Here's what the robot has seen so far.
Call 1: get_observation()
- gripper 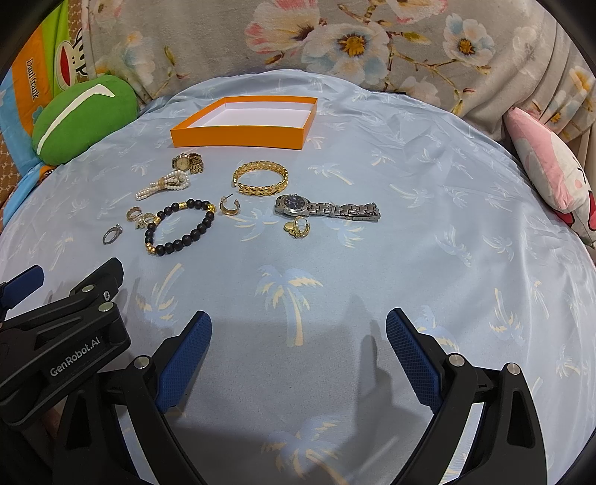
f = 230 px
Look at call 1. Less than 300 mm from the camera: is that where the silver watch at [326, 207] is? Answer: yep
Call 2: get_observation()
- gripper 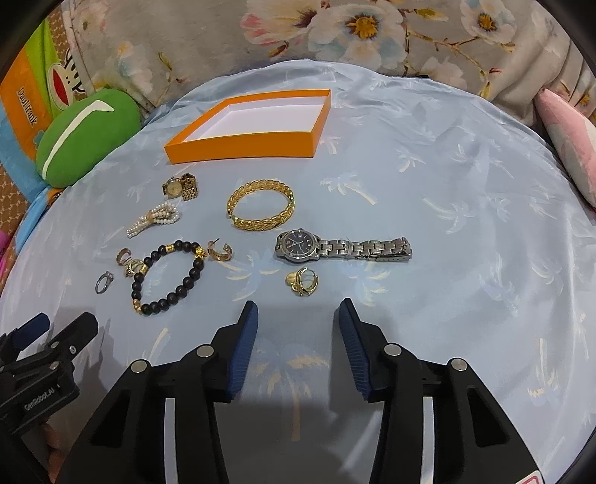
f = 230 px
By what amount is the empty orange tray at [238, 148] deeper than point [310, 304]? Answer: about 111 mm
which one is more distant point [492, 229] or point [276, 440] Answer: point [492, 229]
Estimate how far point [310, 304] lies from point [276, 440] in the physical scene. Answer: about 81 mm
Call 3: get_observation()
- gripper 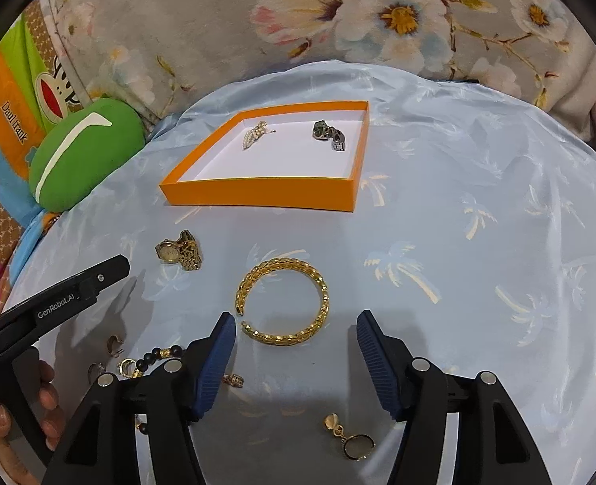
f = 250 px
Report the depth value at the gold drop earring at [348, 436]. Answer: about 89 mm
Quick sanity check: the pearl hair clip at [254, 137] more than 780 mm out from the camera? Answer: nope
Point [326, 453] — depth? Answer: about 84 mm
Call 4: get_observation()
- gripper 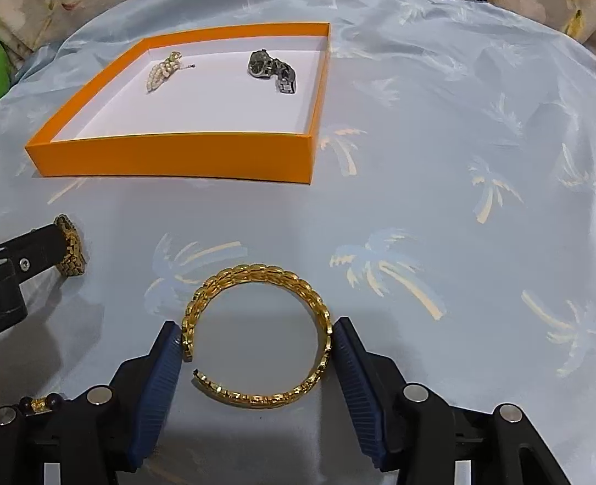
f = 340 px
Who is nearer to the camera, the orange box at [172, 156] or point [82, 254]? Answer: point [82, 254]
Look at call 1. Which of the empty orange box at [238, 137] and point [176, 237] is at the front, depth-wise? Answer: point [176, 237]
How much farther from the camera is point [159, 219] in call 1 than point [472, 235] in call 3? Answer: 25 mm
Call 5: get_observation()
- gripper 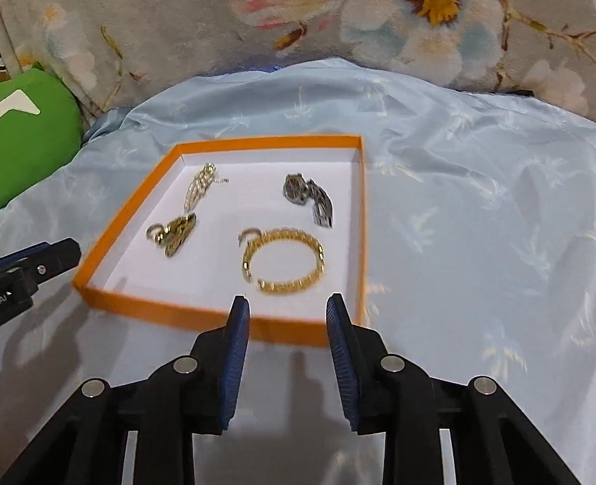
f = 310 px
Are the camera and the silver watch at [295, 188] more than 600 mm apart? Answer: nope
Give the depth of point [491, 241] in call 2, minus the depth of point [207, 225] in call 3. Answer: -74 mm
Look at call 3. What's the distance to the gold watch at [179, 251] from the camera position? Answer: about 186 mm
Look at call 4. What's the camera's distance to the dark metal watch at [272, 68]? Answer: about 262 mm
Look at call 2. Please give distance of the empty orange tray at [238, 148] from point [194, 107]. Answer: about 300 mm
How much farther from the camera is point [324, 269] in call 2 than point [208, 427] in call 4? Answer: 42 mm
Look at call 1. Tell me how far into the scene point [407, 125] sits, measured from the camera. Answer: about 371 mm
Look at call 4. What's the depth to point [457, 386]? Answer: about 112 mm
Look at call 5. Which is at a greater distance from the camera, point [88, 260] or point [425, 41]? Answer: point [425, 41]
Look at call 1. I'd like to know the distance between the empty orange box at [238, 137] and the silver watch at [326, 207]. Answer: about 180 mm
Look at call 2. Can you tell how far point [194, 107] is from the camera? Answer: about 402 mm
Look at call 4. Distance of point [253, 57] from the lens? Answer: about 265 mm
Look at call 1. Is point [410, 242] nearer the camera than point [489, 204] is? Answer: yep
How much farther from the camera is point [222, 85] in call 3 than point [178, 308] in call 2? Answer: 301 mm
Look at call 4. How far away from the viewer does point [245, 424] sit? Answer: about 107 mm
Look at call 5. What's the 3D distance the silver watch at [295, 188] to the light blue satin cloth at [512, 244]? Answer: about 195 mm
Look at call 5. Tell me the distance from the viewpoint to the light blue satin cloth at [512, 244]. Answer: about 212 mm
